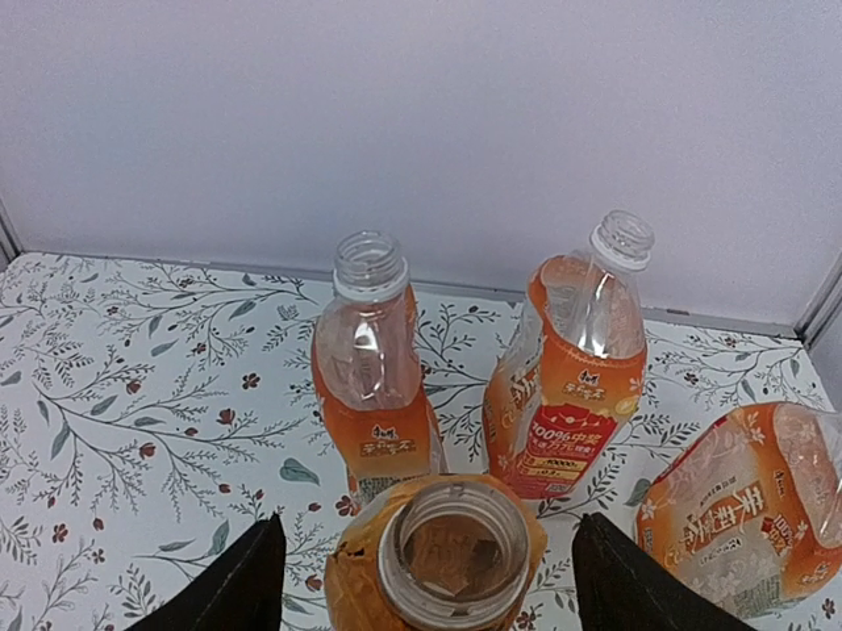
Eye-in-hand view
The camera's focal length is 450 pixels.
### How far do I need to slide sideways to line up with the bottle located at <378, 417>? (Unit: cm)
left 1.9 centimeters

### Forward distance along the approach axis, fingertips to the bottle located at <378, 417>?
A. 8.2 centimeters B. 14.1 centimeters
A. 8.2 centimeters

